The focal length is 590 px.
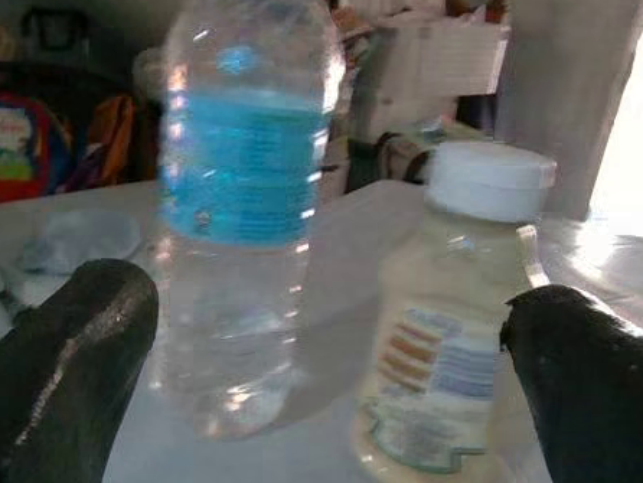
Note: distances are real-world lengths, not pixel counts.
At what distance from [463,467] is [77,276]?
165 mm

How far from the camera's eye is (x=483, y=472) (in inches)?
8.23

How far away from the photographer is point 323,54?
0.210 meters

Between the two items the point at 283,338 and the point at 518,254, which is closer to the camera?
the point at 518,254

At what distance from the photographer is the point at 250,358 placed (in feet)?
0.754

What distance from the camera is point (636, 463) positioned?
0.070 meters

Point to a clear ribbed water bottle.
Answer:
[241, 182]

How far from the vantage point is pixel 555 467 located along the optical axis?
0.087 m

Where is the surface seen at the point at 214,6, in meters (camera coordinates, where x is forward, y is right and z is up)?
(0.201, -0.037, 0.080)

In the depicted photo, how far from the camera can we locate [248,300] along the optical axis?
0.222 m

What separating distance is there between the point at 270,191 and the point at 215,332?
6.1 centimetres

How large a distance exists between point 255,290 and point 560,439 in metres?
0.149

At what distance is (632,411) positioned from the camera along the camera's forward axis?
7.1cm

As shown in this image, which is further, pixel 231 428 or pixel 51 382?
pixel 231 428

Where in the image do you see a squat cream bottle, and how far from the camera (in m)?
(446,326), 0.199 m

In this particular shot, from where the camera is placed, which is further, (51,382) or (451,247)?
(451,247)

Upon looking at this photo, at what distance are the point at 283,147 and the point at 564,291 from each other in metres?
0.126

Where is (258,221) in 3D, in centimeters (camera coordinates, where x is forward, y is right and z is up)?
(21.2, -2.3, 0.7)

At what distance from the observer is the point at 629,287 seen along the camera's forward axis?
49.1 centimetres
